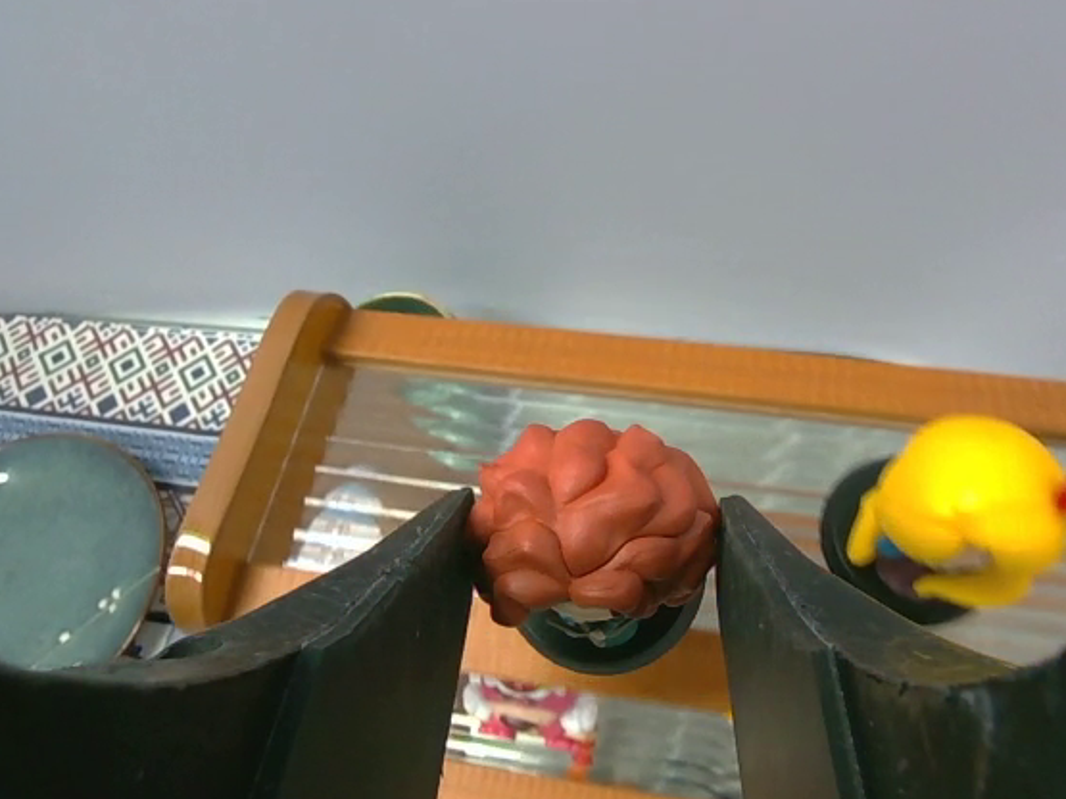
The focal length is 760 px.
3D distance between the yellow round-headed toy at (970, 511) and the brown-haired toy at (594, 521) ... 3.1 in
